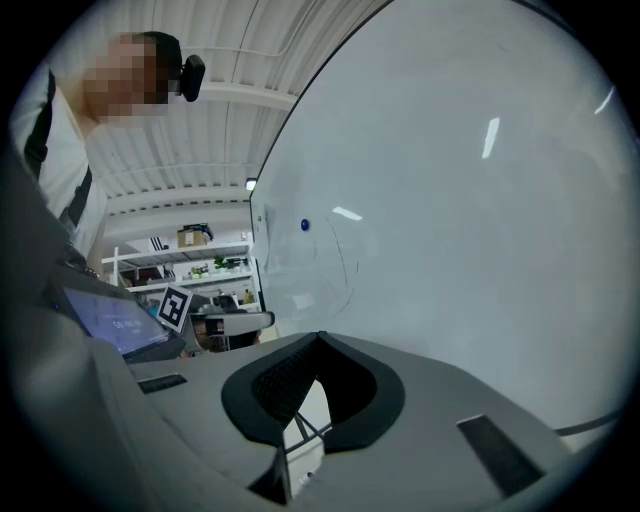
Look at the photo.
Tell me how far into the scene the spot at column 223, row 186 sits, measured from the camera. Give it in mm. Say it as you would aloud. two thousand two hundred twenty millimetres
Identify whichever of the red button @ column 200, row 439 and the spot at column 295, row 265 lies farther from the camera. red button not found
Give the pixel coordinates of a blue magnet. column 305, row 225
